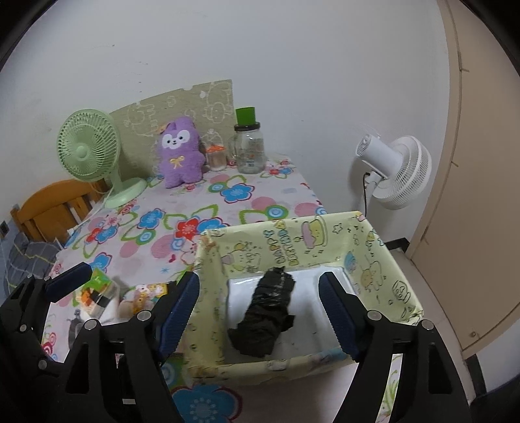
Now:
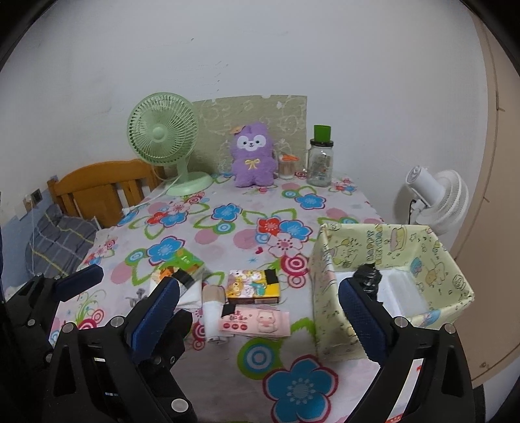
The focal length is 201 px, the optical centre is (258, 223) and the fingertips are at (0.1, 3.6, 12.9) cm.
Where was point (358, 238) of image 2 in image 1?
[254, 241]
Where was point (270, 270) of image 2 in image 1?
[171, 283]
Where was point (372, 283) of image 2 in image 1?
[279, 293]
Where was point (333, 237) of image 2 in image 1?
[219, 244]
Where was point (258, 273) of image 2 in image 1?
[161, 286]
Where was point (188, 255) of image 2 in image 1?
[100, 275]
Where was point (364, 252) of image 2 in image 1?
[269, 255]
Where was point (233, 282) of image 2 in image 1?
[138, 298]
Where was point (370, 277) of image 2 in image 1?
[276, 286]
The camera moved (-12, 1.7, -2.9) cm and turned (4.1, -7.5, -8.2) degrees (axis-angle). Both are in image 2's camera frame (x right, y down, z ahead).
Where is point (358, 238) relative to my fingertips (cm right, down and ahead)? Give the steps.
Same point in image 1: (254, 241)
Lens distortion: too large to triangulate
Depth by eye: about 25.6 cm
Right of the camera: about 14.0 cm
Down from the camera: about 2.2 cm
From the fingertips = (right, down, depth) - fingertips = (14.0, 2.2, 25.6) - (0.1, 3.6, 12.9) = (13.9, -1.4, 12.7) cm
Between the fingers? no
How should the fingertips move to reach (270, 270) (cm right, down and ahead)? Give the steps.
Same point in image 1: (171, 283)
Lens distortion: too large to triangulate
Depth by eye: about 29.6 cm
Right of the camera: about 1.8 cm
Down from the camera: about 7.2 cm
From the fingertips = (right, down, depth) - fingertips = (1.8, 7.2, 29.6) - (0.1, 3.6, 12.9) = (1.7, 3.6, 16.7) cm
Between the fingers? no
